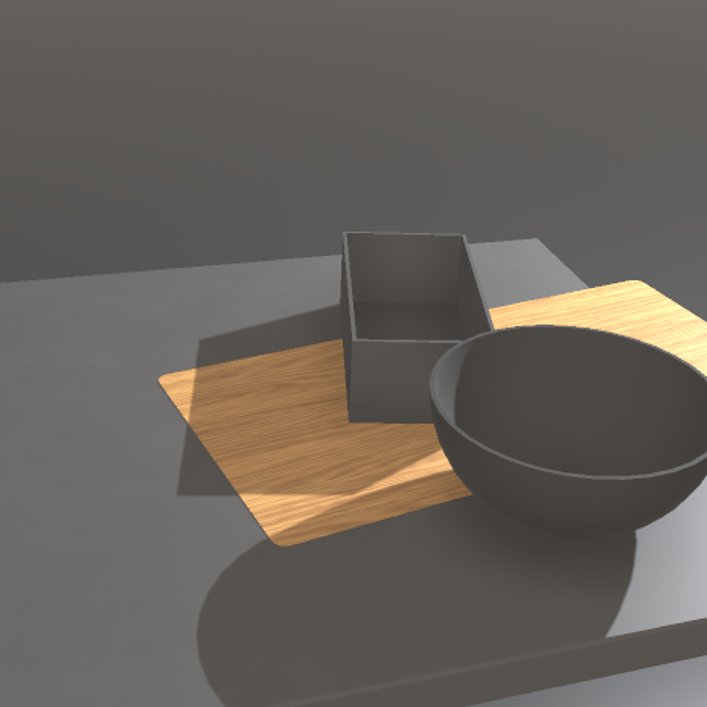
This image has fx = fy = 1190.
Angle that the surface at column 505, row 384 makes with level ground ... 62 deg
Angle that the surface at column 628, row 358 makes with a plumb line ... 9 deg
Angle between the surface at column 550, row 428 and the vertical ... 48 deg
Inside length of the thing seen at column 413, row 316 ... 0.179 meters
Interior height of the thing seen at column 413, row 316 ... 0.061 meters
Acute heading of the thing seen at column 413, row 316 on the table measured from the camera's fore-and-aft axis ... 4 deg
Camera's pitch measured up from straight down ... 61 deg
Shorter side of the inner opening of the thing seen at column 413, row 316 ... 0.093 meters
